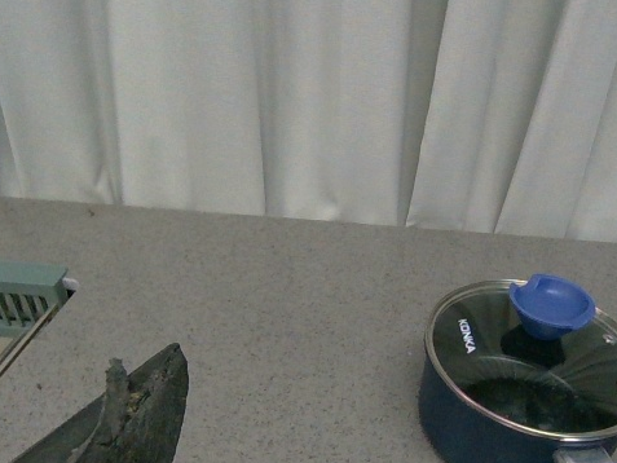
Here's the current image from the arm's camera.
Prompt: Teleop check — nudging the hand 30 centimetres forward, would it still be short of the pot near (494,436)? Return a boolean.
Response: false

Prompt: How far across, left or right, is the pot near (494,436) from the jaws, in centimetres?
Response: right: 9 centimetres

